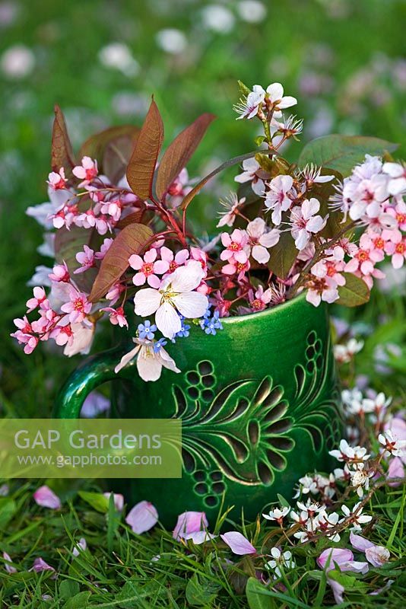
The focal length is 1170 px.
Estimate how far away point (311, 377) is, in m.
0.52
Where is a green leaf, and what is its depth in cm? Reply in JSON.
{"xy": [343, 151], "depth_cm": 51.0}
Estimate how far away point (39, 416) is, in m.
0.63
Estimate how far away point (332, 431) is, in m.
0.54
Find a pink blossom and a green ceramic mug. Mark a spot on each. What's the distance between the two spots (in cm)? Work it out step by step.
Pink blossom: at (306, 222), depth ~ 47.4 cm
Green ceramic mug: at (230, 409), depth ~ 51.0 cm
Difference in the image plane ~ 8.4 cm
Depth difference = 51.0 - 47.4 = 3.6 cm
Total distance = sqrt(difference in the image plane**2 + depth difference**2) = sqrt(8.4**2 + 3.6**2) = 9.1 cm
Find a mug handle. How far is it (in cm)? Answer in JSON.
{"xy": [85, 382], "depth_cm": 51.8}
